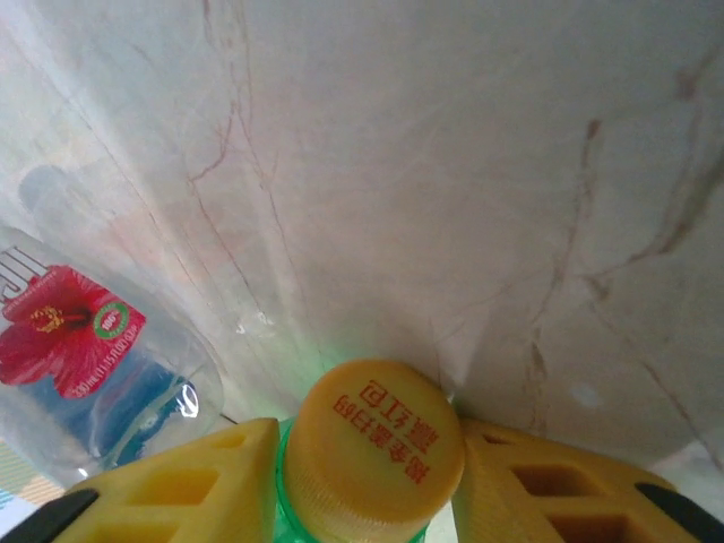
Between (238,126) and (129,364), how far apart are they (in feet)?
0.357

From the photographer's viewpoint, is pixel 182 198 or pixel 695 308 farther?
pixel 182 198

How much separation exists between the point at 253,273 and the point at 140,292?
0.078 meters

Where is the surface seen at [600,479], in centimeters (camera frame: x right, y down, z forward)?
(3.5, 3.0, 6.4)

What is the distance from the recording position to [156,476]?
68 millimetres

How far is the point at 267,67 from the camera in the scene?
5.4cm

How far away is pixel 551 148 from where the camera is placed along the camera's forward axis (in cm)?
4.1

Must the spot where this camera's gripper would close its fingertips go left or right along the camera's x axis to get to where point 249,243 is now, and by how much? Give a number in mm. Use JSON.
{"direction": "left", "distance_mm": 23}

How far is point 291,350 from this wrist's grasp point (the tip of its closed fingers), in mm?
34

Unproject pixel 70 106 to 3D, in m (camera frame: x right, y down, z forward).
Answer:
(-0.059, -0.034, 0.091)

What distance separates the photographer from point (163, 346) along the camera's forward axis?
0.481ft

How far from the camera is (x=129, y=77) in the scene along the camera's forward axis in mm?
71

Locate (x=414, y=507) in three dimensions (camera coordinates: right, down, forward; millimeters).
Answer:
(9, 36, 68)

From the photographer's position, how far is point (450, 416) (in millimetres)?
79

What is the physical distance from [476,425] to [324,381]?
1.16 inches

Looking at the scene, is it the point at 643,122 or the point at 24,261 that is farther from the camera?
the point at 24,261

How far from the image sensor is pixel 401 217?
0.059 meters

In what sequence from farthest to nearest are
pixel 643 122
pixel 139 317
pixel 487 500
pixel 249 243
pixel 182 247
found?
pixel 139 317, pixel 182 247, pixel 249 243, pixel 487 500, pixel 643 122

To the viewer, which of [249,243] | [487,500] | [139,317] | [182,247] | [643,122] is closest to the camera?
[643,122]

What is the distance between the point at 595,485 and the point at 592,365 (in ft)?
0.064

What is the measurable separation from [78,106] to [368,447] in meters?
0.086

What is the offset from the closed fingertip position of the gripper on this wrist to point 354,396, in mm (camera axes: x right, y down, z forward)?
(-2, -14, -16)

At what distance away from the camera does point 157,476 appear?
0.224 feet

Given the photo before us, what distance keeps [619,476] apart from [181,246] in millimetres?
100

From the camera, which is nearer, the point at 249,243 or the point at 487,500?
the point at 487,500

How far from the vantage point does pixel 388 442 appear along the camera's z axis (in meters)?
0.072

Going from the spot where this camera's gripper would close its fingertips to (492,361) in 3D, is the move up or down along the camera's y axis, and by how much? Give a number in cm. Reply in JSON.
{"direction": "up", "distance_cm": 2.1}
